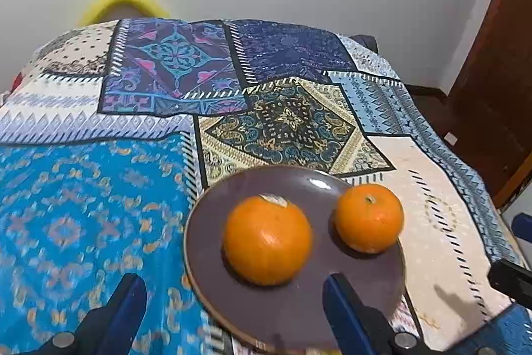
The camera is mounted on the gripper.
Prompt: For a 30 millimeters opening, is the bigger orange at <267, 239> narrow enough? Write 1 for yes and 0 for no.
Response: 0

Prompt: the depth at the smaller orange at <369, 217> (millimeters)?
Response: 243 millimeters

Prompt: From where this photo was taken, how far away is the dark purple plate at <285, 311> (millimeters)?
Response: 224 millimeters

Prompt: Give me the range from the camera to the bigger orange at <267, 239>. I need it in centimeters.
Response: 21.3 centimeters

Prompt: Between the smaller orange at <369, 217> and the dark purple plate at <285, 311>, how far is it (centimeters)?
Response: 10.4 centimeters

